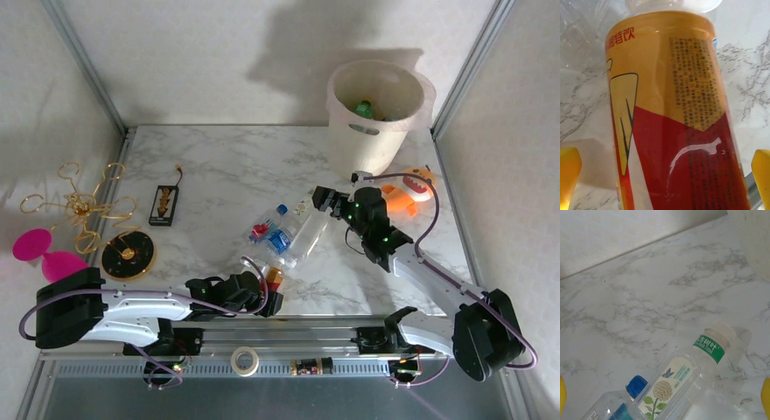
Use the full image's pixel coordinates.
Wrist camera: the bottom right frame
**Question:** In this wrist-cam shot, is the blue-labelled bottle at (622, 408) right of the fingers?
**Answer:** nope

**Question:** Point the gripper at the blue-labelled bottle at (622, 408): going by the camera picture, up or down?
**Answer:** down

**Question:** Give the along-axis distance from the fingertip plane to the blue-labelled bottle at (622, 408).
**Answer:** 11.8cm

